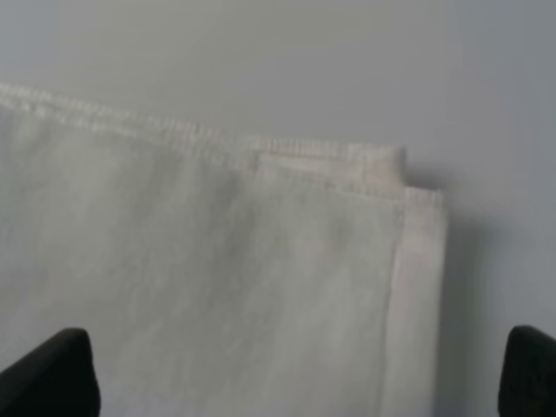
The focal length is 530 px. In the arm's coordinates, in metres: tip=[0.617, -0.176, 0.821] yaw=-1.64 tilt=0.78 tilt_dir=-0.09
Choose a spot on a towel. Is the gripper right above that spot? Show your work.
Towel: pixel (216, 287)
Going straight down, the gripper lands at: (273, 376)
Offset right in the image ≈ -0.023 m
Offset up in the image ≈ 0.034 m
Image right, in the arm's axes = (cos(yaw), sin(yaw)) = (cos(-1.64), sin(-1.64)) = (-0.069, -0.998)
Image up, in the arm's axes = (-sin(yaw), cos(yaw)) = (0.998, -0.069)
Move = offset right · image right + offset up · image up = -0.023 · (-0.069, -0.998) + 0.034 · (0.998, -0.069) = (0.036, 0.021) m
New position = tip + move = (0.617, -0.176) + (0.036, 0.021) = (0.653, -0.155) m
Length of the move = √(0.036² + 0.021²) = 0.042 m
Lined up (within 0.02 m)? 0.042 ≥ 0.02, so no
